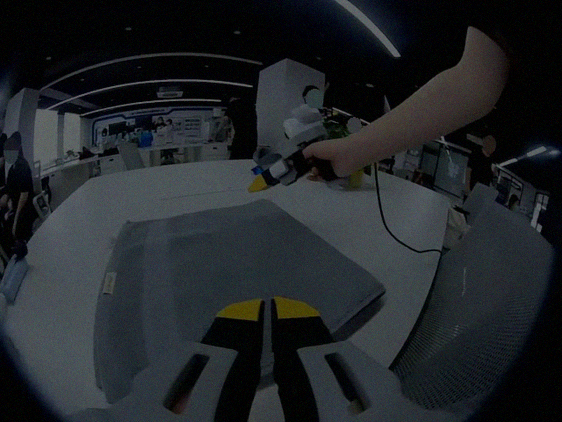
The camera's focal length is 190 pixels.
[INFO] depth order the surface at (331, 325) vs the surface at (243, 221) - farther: the surface at (243, 221)
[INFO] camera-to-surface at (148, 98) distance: 395.5 centimeters
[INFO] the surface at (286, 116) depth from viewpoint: 313.0 centimeters
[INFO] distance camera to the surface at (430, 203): 73.8 centimeters
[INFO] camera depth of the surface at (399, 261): 28.5 centimeters
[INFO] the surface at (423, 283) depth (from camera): 22.5 centimeters
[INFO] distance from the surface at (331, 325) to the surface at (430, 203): 98.9 centimeters
